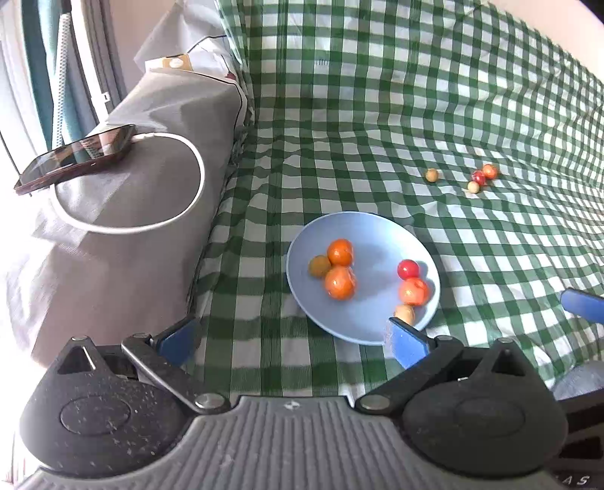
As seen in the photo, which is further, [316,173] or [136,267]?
[316,173]

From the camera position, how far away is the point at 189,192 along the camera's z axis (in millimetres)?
278

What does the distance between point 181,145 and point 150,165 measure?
0.05 m

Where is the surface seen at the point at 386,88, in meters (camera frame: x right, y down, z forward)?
(0.205, -0.368, 0.530)

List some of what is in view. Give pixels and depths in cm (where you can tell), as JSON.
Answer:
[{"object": "white cable", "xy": [202, 178]}, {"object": "grey padded cushion", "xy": [151, 196], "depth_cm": 23.1}, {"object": "phone", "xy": [75, 158], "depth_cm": 20.7}, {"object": "light blue plate", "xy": [373, 229], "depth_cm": 37.8}]

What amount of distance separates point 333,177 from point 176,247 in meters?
0.31

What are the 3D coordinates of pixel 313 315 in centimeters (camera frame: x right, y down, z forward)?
(2.0, 6.6, 28.6)

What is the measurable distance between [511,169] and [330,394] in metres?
0.69

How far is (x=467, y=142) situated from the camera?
1.874 feet

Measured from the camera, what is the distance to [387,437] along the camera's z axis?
0.155 ft

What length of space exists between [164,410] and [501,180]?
2.351ft

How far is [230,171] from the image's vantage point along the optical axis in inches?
18.05

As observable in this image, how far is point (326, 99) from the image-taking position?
1.801ft

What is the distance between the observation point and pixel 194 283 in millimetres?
312

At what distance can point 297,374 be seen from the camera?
26.1cm

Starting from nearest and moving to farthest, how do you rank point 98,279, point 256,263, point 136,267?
point 98,279, point 136,267, point 256,263

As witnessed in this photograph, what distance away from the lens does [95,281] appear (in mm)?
167

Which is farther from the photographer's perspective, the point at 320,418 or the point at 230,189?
the point at 230,189
